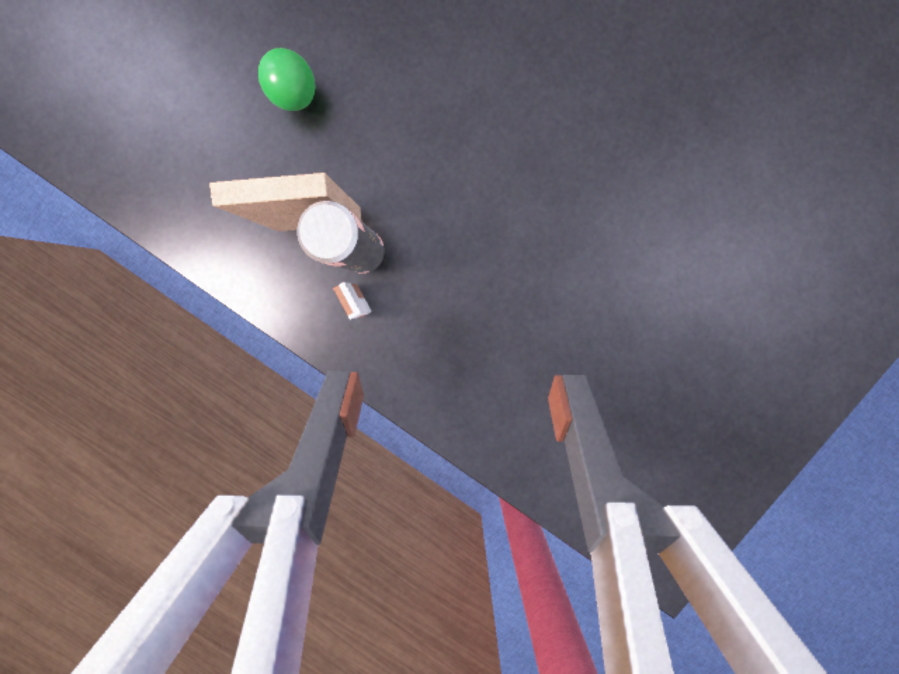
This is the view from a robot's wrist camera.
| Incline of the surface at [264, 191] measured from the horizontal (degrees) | 0 |
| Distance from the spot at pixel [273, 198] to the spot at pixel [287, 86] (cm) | 15 |
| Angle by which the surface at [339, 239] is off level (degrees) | 0 |
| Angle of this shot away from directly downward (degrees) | 6 |
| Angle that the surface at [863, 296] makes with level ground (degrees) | 0 |
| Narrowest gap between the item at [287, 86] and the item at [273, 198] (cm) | 10 |
